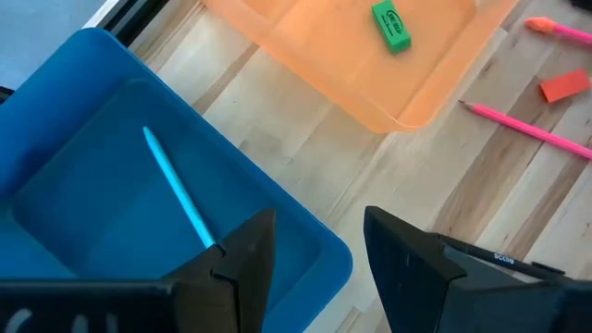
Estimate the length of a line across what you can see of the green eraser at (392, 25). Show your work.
Physical size ~ 2.2 cm
Opposite edges: (380, 32), (401, 21)
Size in the image = sqrt((401 - 380)**2 + (32 - 21)**2) = 24 px
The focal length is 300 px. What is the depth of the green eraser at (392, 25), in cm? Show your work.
Depth = focal length * physical size / size in the image = 300 * 2.2 / 24 = 27.5 cm
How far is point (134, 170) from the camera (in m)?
0.266
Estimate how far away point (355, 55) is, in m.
0.282
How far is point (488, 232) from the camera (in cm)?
27.1
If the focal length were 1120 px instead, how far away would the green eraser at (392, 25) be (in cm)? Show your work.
Depth = focal length * physical size / size in the image = 1120 * 2.2 / 24 = 102.7 cm
